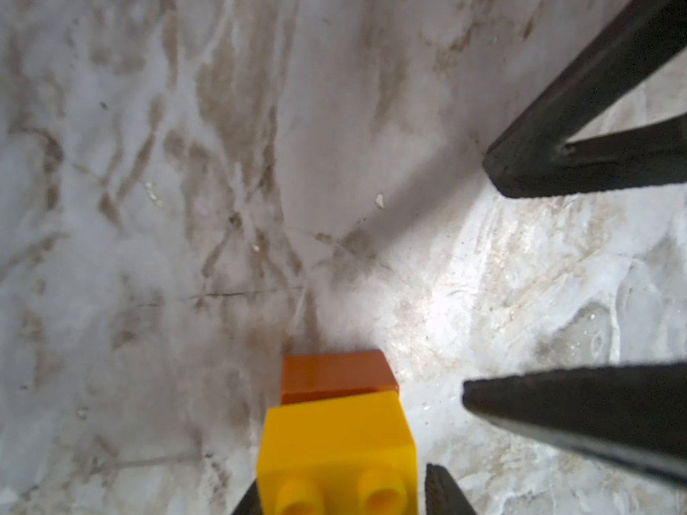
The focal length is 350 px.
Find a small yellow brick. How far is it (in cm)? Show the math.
Pixel: (339, 459)
Edge pixels: (259, 494), (416, 486)
Apparent size = √((416 − 259)² + (494 − 486)²) = 157 px
Actual size ≈ 3.2 cm
Distance from the camera = focal length × actual size ÷ apparent size = 350 × 3.2 ÷ 157 = 7.1 cm
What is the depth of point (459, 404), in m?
0.123
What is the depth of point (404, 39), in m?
0.089
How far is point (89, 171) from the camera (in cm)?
8.6
